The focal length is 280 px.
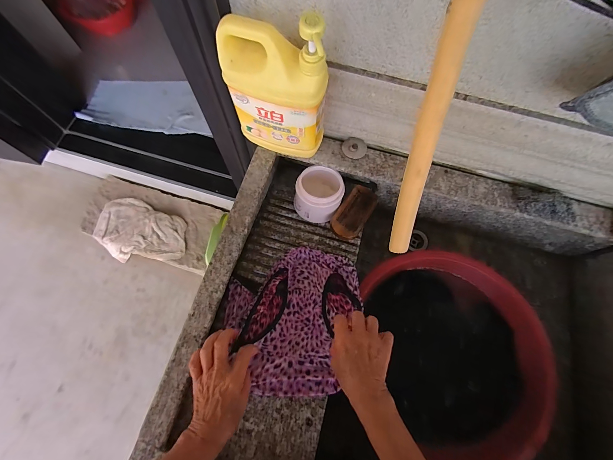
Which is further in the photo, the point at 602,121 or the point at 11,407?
the point at 11,407

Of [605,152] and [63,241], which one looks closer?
[605,152]

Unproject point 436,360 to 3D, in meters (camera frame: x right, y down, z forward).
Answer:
(0.253, 0.254, 0.545)

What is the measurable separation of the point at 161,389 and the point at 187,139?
98.6 centimetres

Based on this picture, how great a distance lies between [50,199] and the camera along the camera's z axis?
52.96 inches

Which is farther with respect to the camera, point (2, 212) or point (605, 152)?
point (2, 212)

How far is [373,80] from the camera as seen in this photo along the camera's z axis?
0.416 m

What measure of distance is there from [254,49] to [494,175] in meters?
0.465

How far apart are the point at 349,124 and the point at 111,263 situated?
1203 mm

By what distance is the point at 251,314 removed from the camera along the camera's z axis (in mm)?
482

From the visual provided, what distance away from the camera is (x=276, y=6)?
0.367 m

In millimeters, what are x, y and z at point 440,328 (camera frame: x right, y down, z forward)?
(268, 197, 562)

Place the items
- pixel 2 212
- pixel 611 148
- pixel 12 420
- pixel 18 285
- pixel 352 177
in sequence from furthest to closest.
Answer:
pixel 2 212 > pixel 18 285 > pixel 12 420 > pixel 352 177 > pixel 611 148

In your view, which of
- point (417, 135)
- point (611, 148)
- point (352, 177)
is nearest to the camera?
point (417, 135)

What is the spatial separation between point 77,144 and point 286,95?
47.60 inches

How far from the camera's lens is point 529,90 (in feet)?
1.213

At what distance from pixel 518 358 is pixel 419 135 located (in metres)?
0.512

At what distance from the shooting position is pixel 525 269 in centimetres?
67.5

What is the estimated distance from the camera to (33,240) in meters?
1.281

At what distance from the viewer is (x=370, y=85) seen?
421 mm

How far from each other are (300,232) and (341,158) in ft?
0.553

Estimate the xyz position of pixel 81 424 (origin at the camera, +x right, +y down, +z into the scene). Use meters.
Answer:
(-0.829, 0.717, 1.033)

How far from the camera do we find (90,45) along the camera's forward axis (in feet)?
4.165
